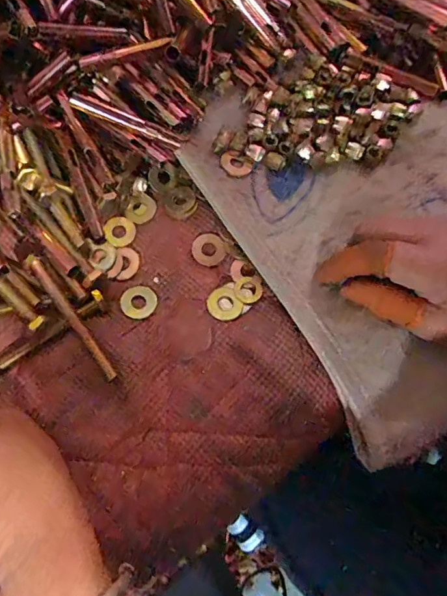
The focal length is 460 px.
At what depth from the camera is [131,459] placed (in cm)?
28.2

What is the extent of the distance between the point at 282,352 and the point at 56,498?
0.508 ft

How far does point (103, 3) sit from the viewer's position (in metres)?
0.321

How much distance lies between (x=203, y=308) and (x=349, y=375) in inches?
4.02

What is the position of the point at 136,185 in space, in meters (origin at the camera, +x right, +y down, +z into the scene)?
(-0.067, -0.087, 0.342)

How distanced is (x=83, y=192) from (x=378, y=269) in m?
0.207

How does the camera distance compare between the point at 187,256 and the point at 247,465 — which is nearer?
the point at 247,465

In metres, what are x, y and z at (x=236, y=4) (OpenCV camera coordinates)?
(0.011, -0.237, 0.348)

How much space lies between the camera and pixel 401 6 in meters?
0.374

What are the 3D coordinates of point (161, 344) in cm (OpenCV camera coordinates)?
(-4.2, 3.0, 30.8)

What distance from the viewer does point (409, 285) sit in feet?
0.920

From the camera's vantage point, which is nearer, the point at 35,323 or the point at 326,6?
the point at 35,323

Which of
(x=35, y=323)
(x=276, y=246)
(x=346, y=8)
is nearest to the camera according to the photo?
(x=35, y=323)

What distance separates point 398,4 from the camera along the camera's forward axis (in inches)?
14.73

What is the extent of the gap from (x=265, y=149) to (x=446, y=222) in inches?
5.48

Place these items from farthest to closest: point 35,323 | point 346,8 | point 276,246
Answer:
point 346,8
point 276,246
point 35,323

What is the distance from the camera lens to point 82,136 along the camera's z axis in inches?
12.43

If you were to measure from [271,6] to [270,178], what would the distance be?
15.7 centimetres

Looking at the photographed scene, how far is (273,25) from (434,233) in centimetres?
21.4

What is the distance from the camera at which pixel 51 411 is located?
0.289 metres

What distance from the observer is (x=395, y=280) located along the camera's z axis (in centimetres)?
28.1

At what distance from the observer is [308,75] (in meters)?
0.362
